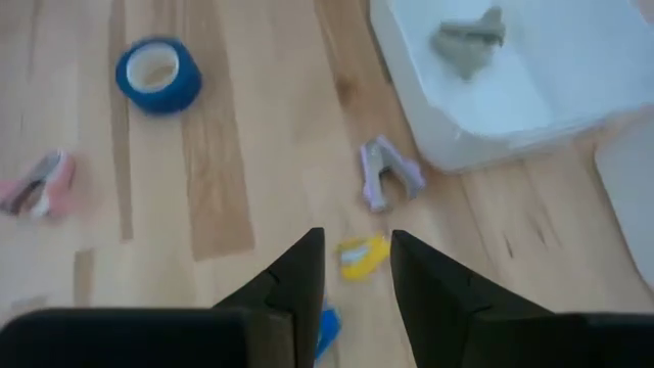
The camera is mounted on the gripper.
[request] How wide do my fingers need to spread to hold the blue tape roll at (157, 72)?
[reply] 0.062 meters.
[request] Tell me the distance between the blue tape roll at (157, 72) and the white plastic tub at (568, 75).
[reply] 0.325 meters.
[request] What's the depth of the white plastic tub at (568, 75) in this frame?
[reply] 0.258 meters.
